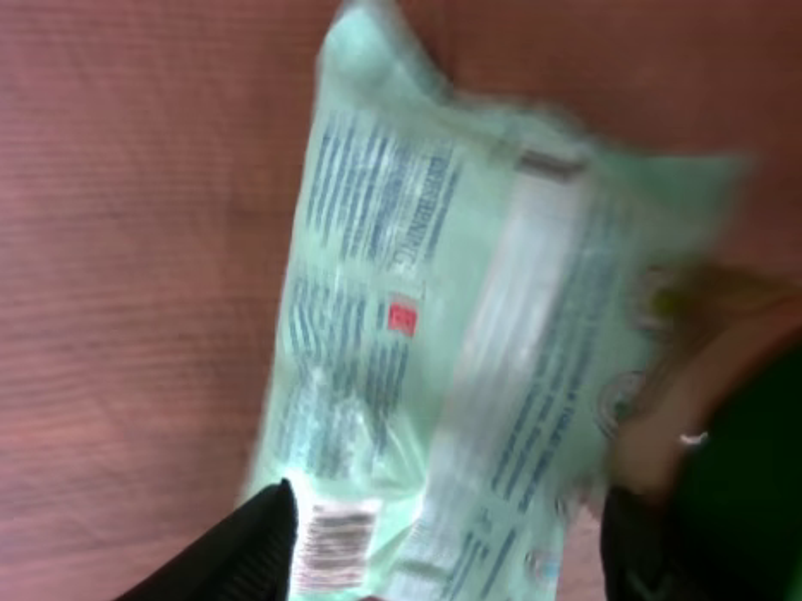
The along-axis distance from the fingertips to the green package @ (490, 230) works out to 1.8 inches.
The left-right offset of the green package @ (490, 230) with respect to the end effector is 0.4 inches to the right.
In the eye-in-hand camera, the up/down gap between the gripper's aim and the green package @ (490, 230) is 1.4 inches up.
